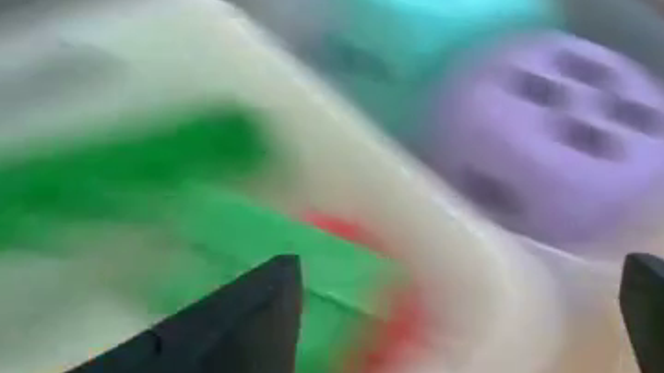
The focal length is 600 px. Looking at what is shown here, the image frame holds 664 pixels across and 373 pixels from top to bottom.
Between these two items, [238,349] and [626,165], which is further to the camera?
[626,165]

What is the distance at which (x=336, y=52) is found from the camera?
0.832 feet

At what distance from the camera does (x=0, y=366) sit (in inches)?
8.34

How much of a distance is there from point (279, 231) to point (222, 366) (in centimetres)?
12.3

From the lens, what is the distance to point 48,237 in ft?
0.692

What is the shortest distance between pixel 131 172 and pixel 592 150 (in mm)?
158

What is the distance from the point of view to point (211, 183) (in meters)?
0.224

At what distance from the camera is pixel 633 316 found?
3.77 inches

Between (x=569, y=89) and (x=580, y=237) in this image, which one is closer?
(x=580, y=237)

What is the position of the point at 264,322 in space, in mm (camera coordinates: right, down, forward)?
(-9, 19, 87)

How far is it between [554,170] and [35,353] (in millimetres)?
191

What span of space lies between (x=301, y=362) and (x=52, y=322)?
11.1 cm

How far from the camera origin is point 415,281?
190 millimetres

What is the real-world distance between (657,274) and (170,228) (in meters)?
0.178

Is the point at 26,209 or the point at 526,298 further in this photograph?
the point at 26,209

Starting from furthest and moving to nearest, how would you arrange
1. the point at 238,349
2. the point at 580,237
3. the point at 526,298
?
1. the point at 580,237
2. the point at 526,298
3. the point at 238,349

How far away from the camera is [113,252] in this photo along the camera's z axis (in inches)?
9.29

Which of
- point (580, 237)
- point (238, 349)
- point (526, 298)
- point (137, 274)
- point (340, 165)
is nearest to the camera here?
point (238, 349)

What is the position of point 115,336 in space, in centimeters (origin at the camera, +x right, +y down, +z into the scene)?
(-7.9, 5.6, 23.4)

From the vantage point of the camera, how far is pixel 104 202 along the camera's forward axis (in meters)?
0.211

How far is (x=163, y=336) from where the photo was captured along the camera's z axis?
76mm

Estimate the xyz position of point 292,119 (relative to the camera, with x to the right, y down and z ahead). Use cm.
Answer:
(-1.3, -2.4, 21.8)

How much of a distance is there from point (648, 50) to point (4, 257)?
10.57 inches
